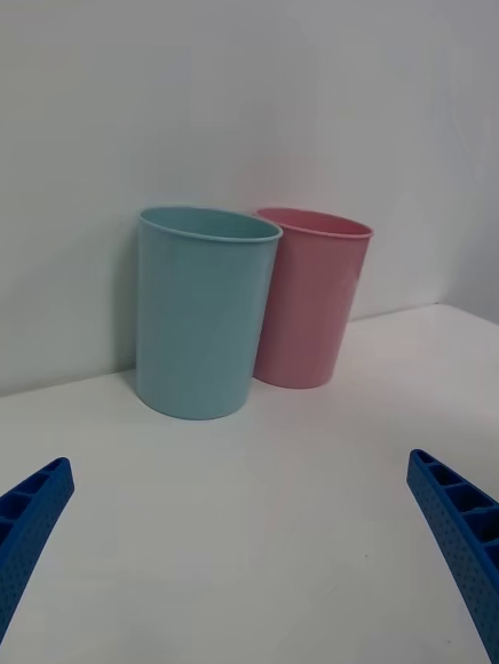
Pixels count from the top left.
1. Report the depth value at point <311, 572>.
approx. 36.9 cm
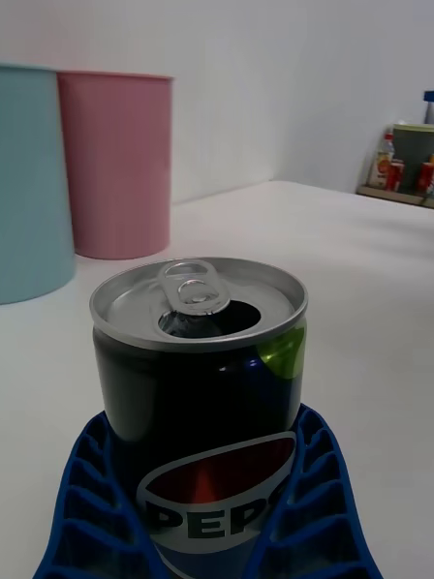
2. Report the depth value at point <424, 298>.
approx. 45.1 cm
